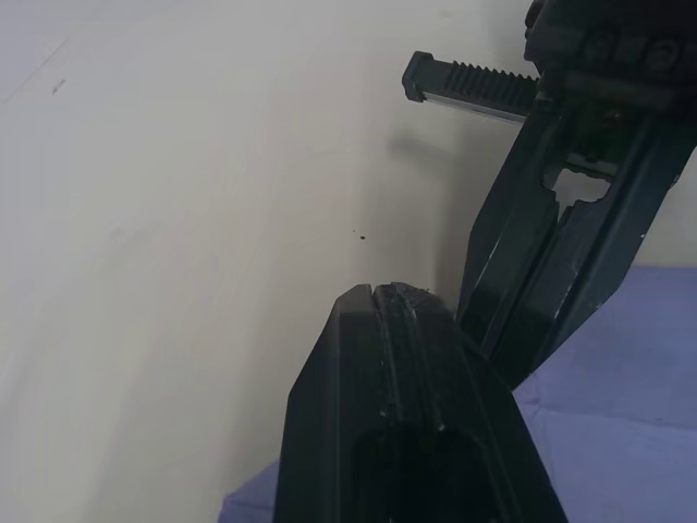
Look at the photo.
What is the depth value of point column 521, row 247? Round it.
~0.09 m
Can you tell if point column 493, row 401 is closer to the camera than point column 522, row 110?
yes
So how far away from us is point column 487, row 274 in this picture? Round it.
~0.09 m
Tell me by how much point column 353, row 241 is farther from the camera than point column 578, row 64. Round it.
~0.05 m
